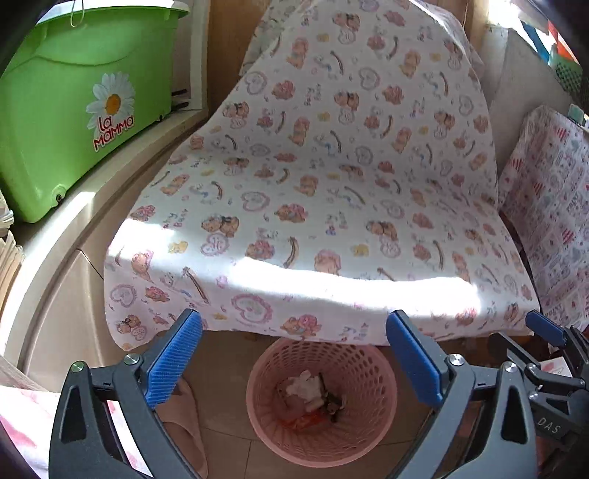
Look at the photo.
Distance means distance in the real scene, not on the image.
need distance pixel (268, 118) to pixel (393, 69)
206 mm

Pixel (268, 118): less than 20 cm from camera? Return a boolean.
false

